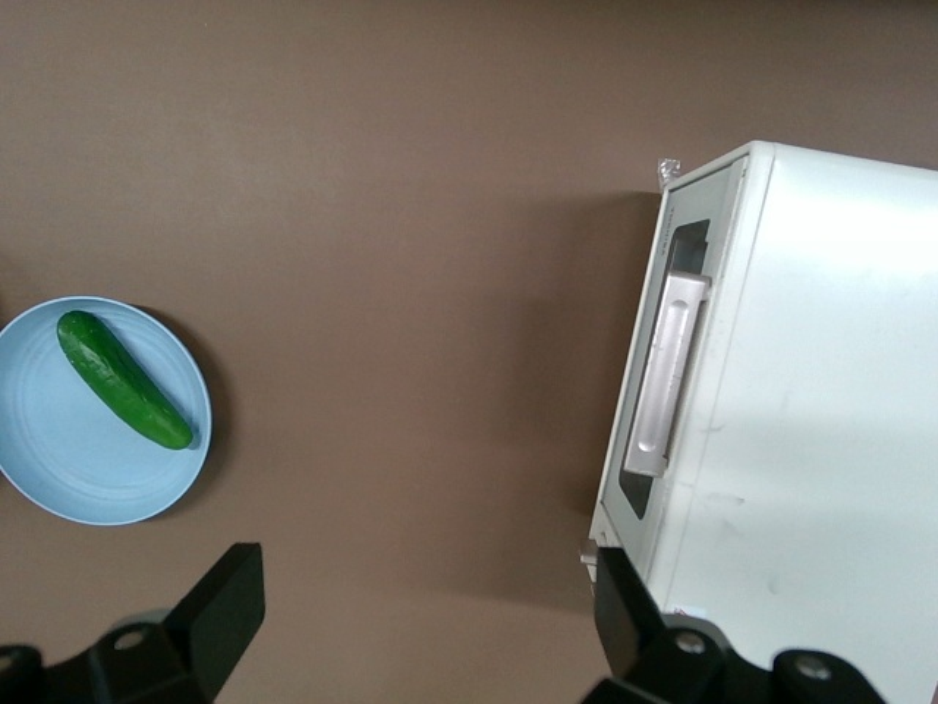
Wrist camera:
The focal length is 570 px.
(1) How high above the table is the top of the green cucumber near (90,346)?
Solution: 1.7 in
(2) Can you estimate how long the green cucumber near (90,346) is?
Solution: 6.3 in
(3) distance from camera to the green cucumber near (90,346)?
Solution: 20.2 in
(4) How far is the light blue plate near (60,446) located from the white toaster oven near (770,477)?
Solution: 25.1 in
